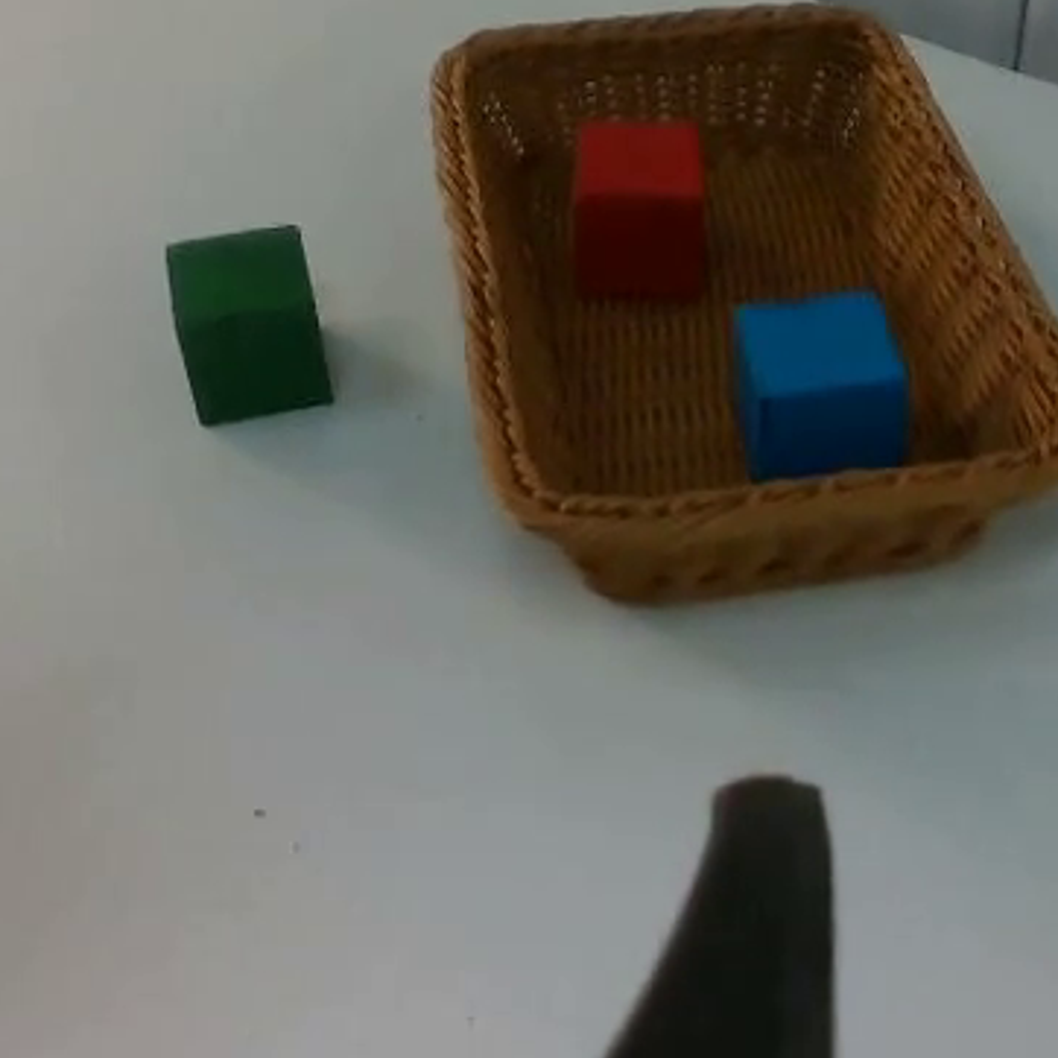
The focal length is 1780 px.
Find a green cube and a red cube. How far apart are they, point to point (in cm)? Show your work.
Green cube: at (246, 320), depth ≈ 62.6 cm
Red cube: at (635, 170), depth ≈ 66.6 cm
Gap in the image plane ≈ 14.7 cm
Depth gap = 66.6 − 62.6 = 4.0 cm
Straight-line distance = √(gap in the image plane² + depth gap²) = √(14.7² + 4.0²) = 15.2 cm
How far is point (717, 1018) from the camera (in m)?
0.086
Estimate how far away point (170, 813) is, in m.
0.526
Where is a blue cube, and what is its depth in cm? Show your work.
Location: (819, 360)
Opposite edges: (738, 394), (903, 375)
Size in the image = √((903 − 738)² + (394 − 375)²) = 166 px
True size ≈ 5.5 cm
Depth = focal length × true size ÷ size in the image = 1780 × 5.5 ÷ 166 = 59.0 cm
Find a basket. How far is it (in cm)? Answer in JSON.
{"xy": [837, 173], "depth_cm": 75.0}
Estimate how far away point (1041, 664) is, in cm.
57.0
